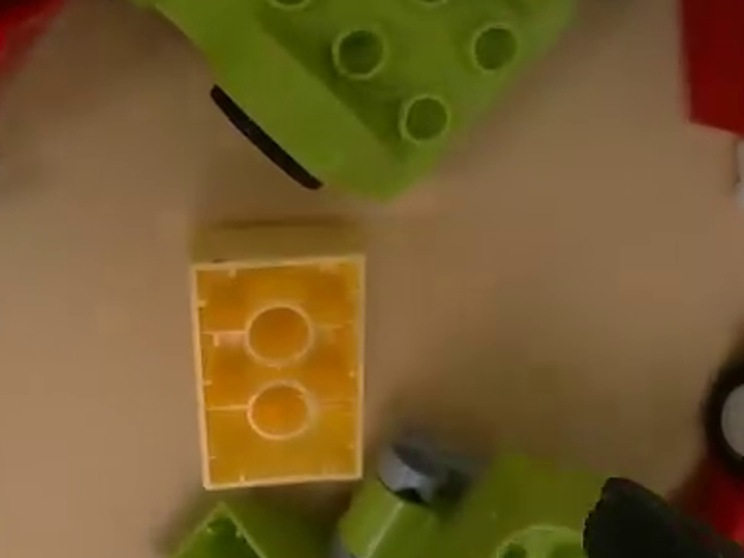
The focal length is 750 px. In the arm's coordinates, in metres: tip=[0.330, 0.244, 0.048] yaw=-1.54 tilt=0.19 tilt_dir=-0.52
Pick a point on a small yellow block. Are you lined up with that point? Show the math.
Small yellow block: pixel (282, 376)
Going straight down, the gripper lands at: (243, 349)
Offset right in the picture: about 0.008 m
Offset up in the picture: about -0.006 m
Picture right, in the arm's axes = (cos(yaw), sin(yaw)) = (cos(-1.54), sin(-1.54)) = (0.031, -1.000)
Picture up, in the arm's axes = (-sin(yaw), cos(yaw)) = (1.000, 0.031)
Move = offset right * picture right + offset up * picture up = 0.008 * (0.031, -1.000) + (-0.006) * (1.000, 0.031) = (-0.006, -0.008) m
New position = tip + move = (0.330, 0.244) + (-0.006, -0.008) = (0.324, 0.236) m
Length of the move = sqrt((-0.006)^2 + (-0.008)^2) = 0.010 m
Lined up (within 0.02 m)? 0.010 < 0.02, so yes
